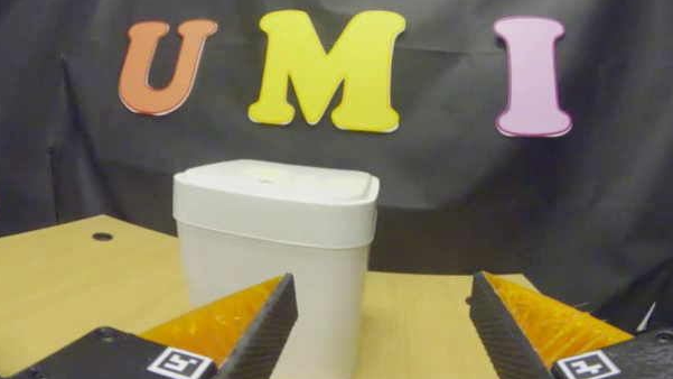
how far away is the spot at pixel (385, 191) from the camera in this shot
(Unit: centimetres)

Estimated at 75.4 cm.

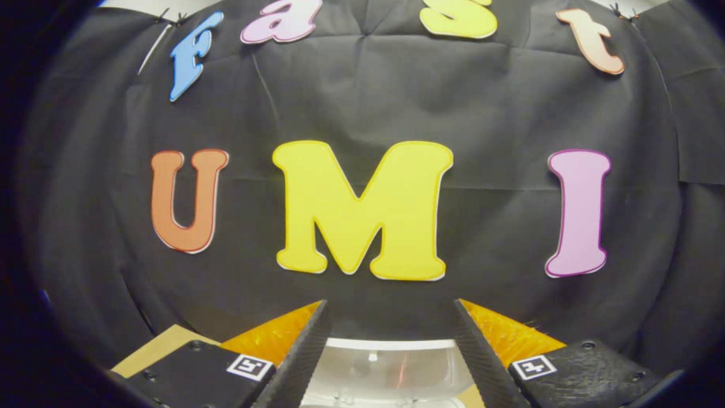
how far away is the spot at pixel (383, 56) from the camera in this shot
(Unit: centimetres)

Estimated at 45.2 cm.

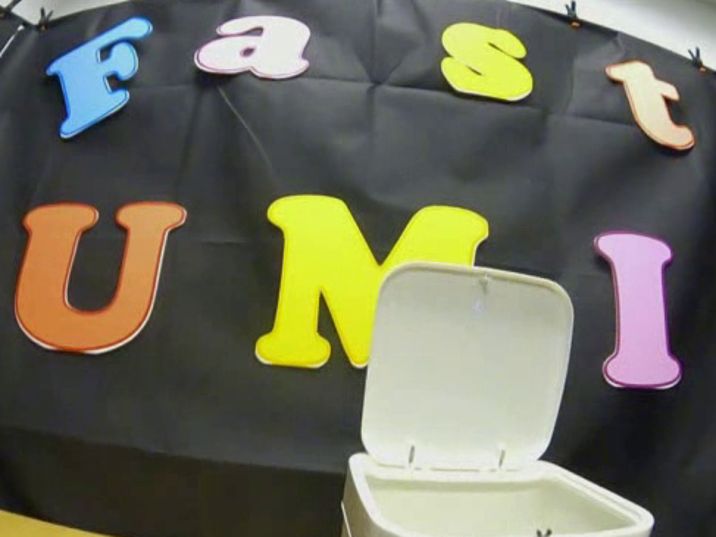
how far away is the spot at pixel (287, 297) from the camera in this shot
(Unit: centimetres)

Estimated at 69.9 cm.

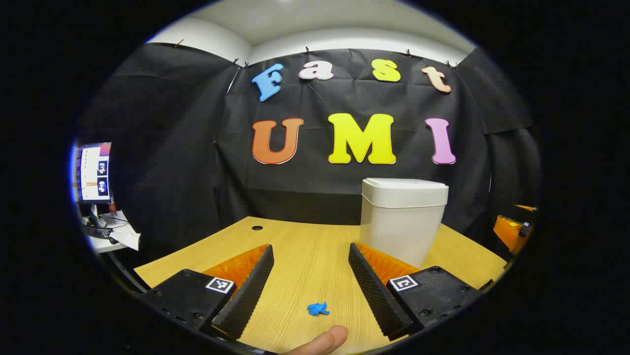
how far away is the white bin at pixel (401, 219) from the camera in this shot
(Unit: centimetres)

Estimated at 26.8 cm.

